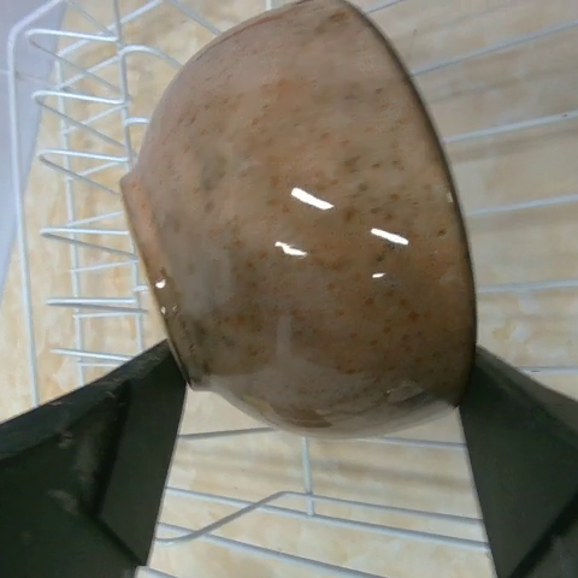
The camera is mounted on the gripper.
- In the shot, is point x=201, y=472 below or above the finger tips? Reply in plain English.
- In the shot, point x=201, y=472 is below the finger tips.
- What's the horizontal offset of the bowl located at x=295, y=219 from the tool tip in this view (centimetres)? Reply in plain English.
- It's 0.4 centimeters left.
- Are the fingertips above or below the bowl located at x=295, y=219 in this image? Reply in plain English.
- The fingertips appear below the bowl located at x=295, y=219 in the image.
